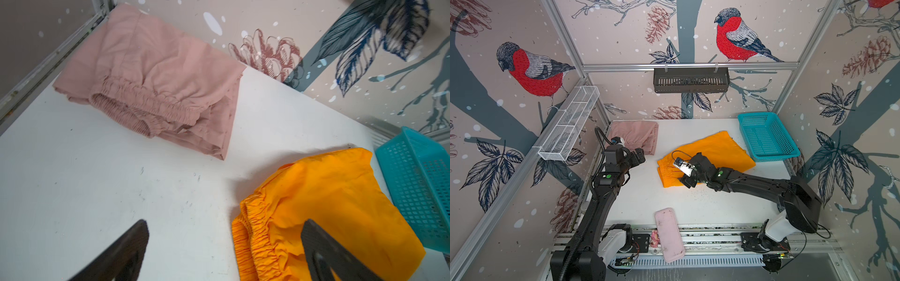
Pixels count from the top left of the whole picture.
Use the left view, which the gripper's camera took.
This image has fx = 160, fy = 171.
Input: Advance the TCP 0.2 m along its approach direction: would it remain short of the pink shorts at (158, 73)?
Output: Yes
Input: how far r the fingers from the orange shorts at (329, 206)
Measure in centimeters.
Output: 39.8
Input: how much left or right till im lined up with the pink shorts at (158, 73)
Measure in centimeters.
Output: 12.4 to the left
